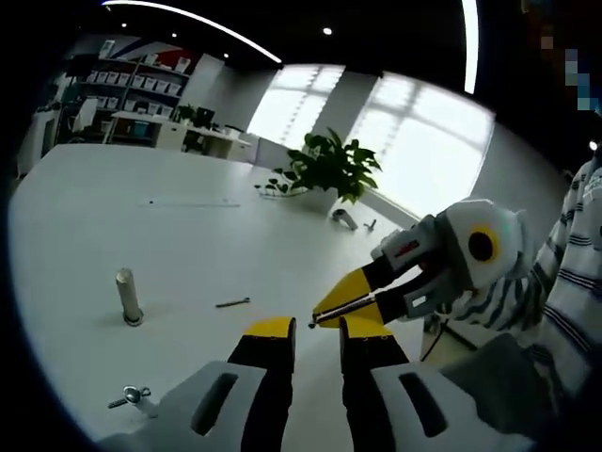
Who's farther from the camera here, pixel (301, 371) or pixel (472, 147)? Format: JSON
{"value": "pixel (472, 147)"}

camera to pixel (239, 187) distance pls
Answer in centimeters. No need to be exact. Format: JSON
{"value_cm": 68}

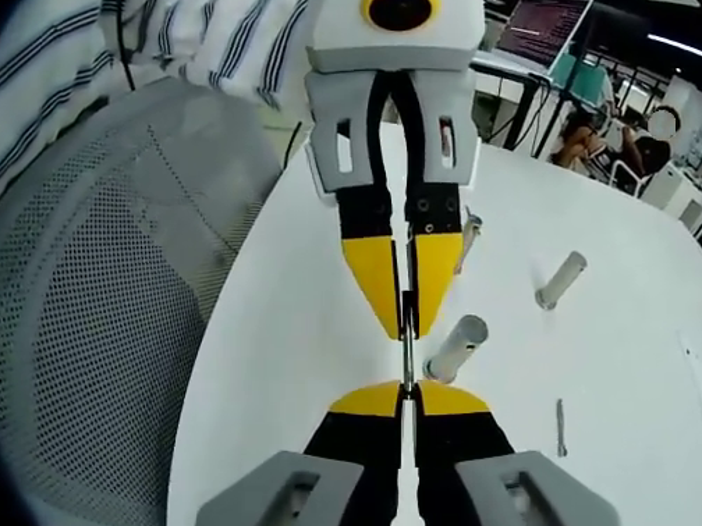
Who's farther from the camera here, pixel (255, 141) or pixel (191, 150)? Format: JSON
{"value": "pixel (255, 141)"}

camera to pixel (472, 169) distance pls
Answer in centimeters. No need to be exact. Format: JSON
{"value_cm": 12}

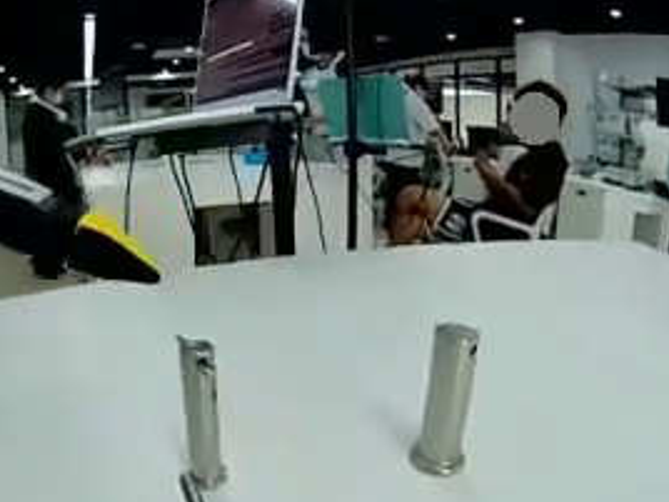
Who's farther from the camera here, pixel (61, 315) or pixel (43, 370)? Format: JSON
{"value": "pixel (61, 315)"}

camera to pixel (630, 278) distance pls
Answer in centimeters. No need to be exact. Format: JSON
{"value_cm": 64}

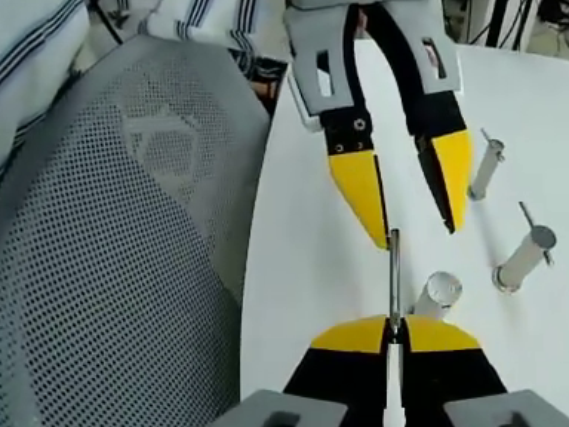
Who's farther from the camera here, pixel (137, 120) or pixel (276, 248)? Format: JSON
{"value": "pixel (276, 248)"}

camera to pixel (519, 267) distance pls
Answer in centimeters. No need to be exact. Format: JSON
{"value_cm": 16}

